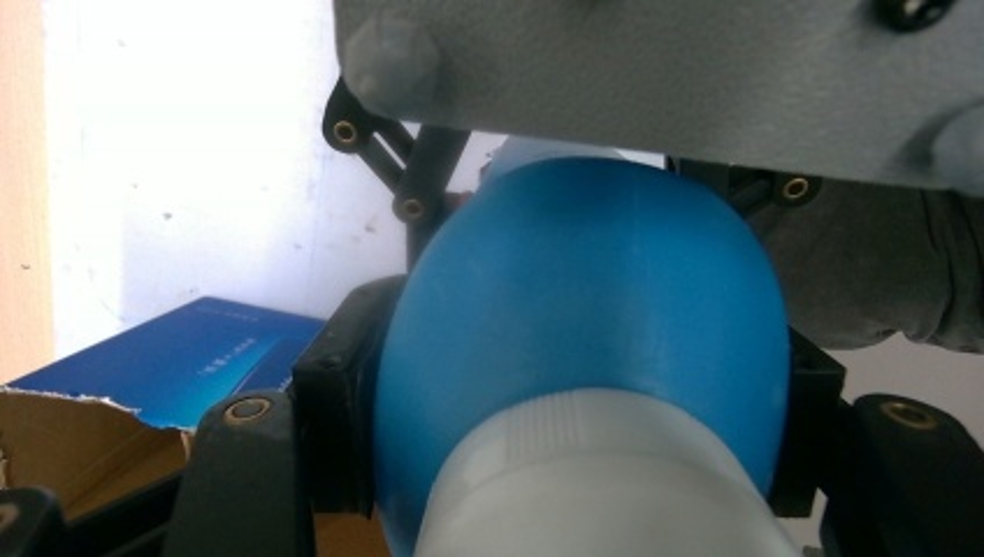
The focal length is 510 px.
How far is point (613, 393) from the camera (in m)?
0.063
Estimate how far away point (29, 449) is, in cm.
26.9
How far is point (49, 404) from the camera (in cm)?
27.5
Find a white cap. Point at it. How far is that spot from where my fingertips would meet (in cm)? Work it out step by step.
Where the fingertips would meet: pixel (535, 312), depth ≈ 11.4 cm
White cap: pixel (604, 493), depth ≈ 4.7 cm
Ahead = object depth - fingertip depth = 4.7 - 11.4 = -6.7 cm
Right of the fingertips ≈ 0.1 cm
Down from the fingertips ≈ 1.3 cm
Distance = sqrt(ahead^2 + right^2 + down^2) = sqrt((-6.7)^2 + 0.1^2 + 1.3^2) = 6.8 cm
